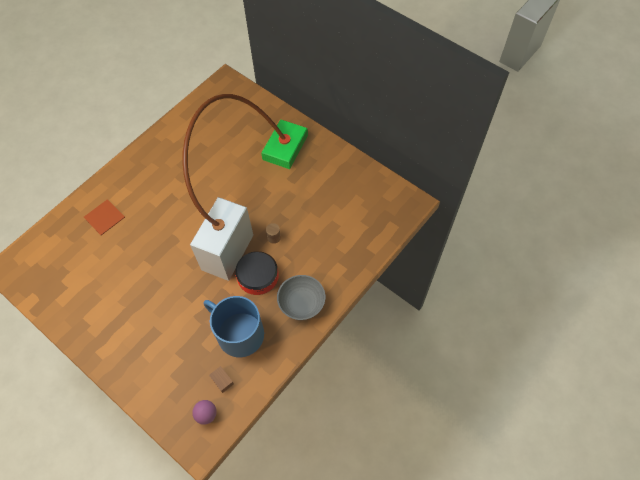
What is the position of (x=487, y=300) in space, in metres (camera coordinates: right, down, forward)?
(0.588, 0.212, 2.091)

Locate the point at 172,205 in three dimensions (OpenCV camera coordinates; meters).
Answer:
(-0.323, -0.076, 1.304)

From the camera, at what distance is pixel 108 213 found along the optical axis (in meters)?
1.293

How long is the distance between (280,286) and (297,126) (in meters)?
0.398

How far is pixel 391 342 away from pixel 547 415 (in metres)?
0.543

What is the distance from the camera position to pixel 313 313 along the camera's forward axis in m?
1.165

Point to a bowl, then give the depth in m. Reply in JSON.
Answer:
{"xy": [301, 297], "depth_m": 1.193}

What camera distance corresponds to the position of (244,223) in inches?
46.56

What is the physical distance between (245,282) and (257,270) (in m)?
0.034

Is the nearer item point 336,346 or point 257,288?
point 257,288

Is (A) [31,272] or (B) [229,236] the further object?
(A) [31,272]

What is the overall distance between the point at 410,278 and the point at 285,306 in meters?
0.838

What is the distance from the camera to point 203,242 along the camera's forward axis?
3.695 feet

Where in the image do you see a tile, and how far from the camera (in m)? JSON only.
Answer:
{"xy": [104, 217], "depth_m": 1.288}

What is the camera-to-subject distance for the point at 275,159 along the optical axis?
1329 mm

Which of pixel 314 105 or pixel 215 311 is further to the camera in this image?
pixel 314 105

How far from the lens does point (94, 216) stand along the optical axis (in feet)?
4.231

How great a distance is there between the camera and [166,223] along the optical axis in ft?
4.208

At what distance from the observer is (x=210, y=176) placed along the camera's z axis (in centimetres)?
133.8
